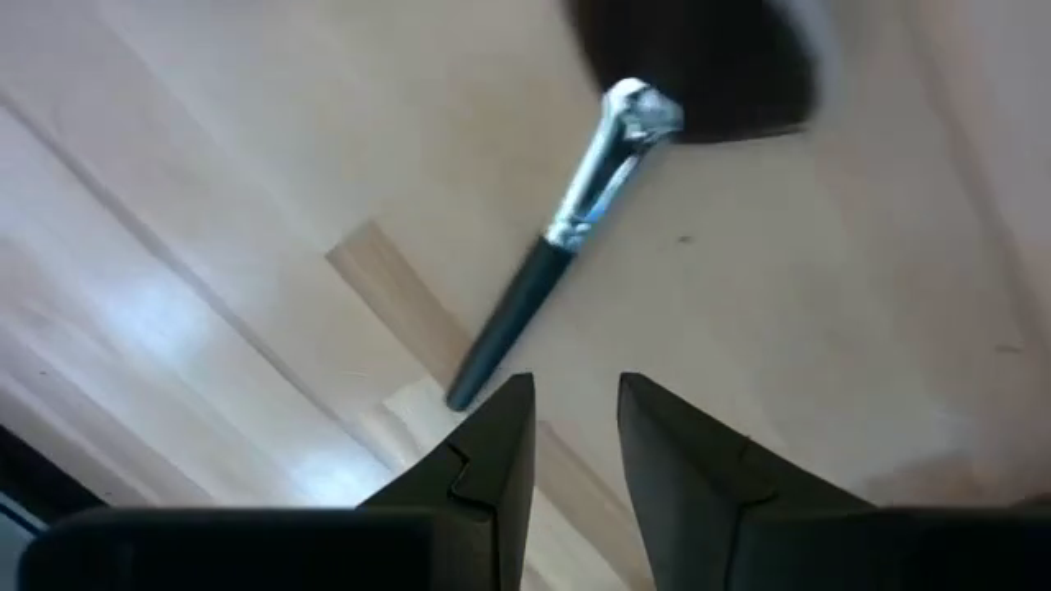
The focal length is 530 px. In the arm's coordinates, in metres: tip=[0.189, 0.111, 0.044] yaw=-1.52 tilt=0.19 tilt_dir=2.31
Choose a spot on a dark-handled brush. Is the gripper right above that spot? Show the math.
Dark-handled brush: at (542, 270)
Spot straight below the gripper: (594, 267)
Offset right in the picture ≈ -0.016 m
Offset up in the picture ≈ 0.000 m
Picture right, in the arm's axes = (cos(yaw), sin(yaw)) = (cos(-1.52), sin(-1.52)) = (0.051, -0.999)
Picture up, in the arm's axes = (-sin(yaw), cos(yaw)) = (0.999, 0.051)
Move = offset right × picture right + offset up × picture up = -0.016 × (0.051, -0.999) + 0.000 × (0.999, 0.051) = (-0.001, 0.016) m
New position = tip + move = (0.189, 0.111) + (-0.001, 0.016) = (0.188, 0.127) m
Distance to move = √((-0.001)² + 0.016²) = 0.016 m
Lined up (within 0.02 m)? 0.016 < 0.02, so yes
